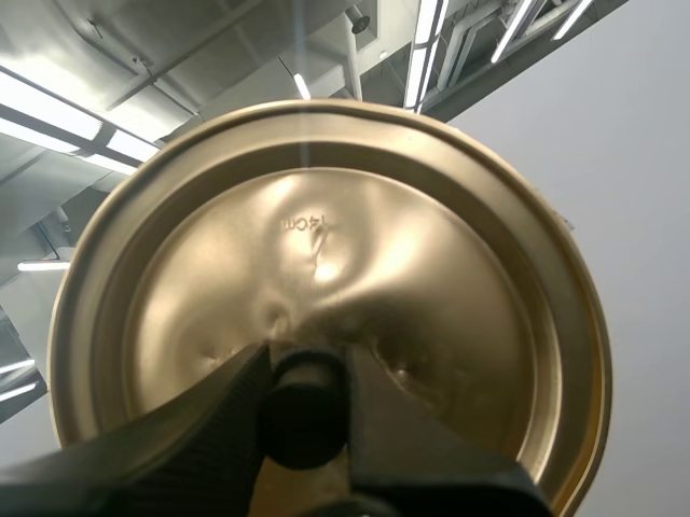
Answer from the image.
measured depth of the surface at (x=651, y=44) - 39cm
the surface at (x=140, y=111)/the surface at (x=620, y=462) closer to camera - the surface at (x=620, y=462)
estimated 3D distance, the surface at (x=471, y=88) to the surface at (x=651, y=44) - 401cm
foreground pick, the surface at (x=230, y=35) vs the surface at (x=471, y=88) - the surface at (x=230, y=35)
real distance the surface at (x=167, y=73) to the surface at (x=620, y=462) - 217cm
the surface at (x=217, y=17) depth (from camera) - 171cm
measured depth of the surface at (x=167, y=73) - 194cm
